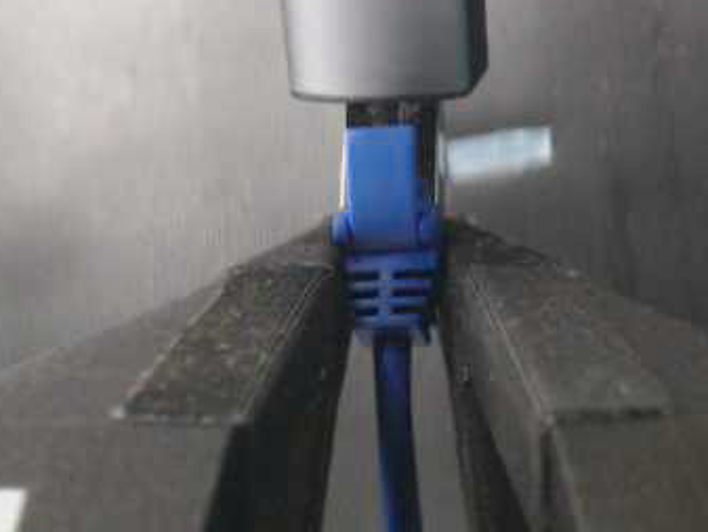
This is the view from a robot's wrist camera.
Tell me whether the spot at pixel 66,22 is closer to the camera than the blue strain-relief boot.
No.
Tell me how far into the scene the spot at pixel 120,165 sits, measured from the camera.
Approximately 18.7 centimeters.
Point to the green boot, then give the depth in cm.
No green boot in this image.
Tell me the distance from the viewpoint to the spot at pixel 227,156.
Approximately 18.4 centimeters.
